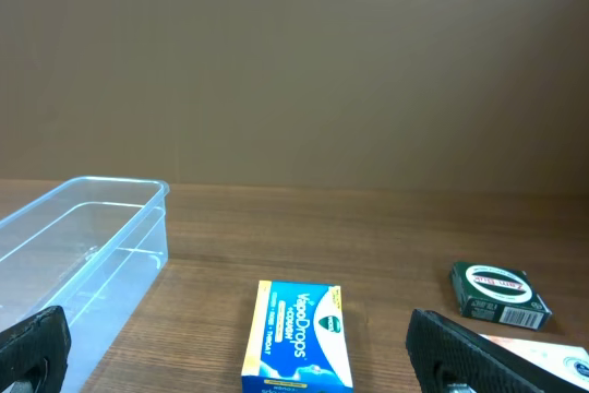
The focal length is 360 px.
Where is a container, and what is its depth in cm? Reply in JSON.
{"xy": [72, 254], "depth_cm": 43.0}
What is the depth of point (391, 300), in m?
0.368
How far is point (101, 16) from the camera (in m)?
0.532
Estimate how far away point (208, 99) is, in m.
0.570
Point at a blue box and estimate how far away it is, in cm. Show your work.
Pixel: (296, 361)
Edges: (250, 336), (344, 336)
Span in pixels = 344 - 250 = 94 px
Physical span ~ 7.6 cm
Distance from the camera = focal length * physical span / span in pixels = 360 * 7.6 / 94 = 29.1 cm
